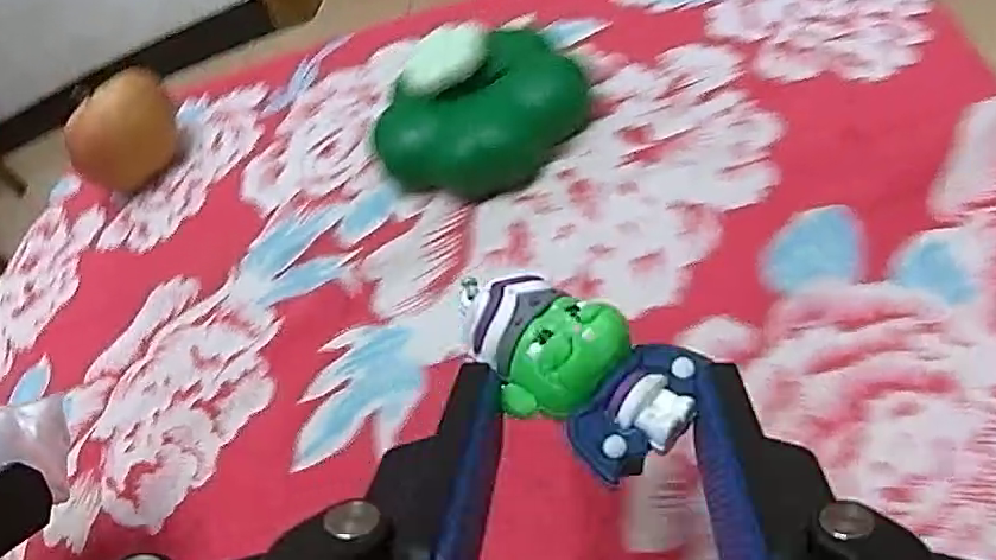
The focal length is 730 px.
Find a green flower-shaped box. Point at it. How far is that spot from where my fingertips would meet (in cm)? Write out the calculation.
Where the fingertips would meet: pixel (599, 401), depth ≈ 12.9 cm
Green flower-shaped box: pixel (482, 107), depth ≈ 28.1 cm
Forward = object depth - fingertip depth = 28.1 - 12.9 = 15.2 cm
Right of the fingertips ≈ -4.4 cm
Down from the fingertips ≈ -7.3 cm
Total distance = √(forward² + right² + down²) = √(15.2² + (-4.4)² + (-7.3)²) = 17.4 cm
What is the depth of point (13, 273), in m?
0.349
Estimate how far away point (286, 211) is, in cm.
31.2
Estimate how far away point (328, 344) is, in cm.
24.6
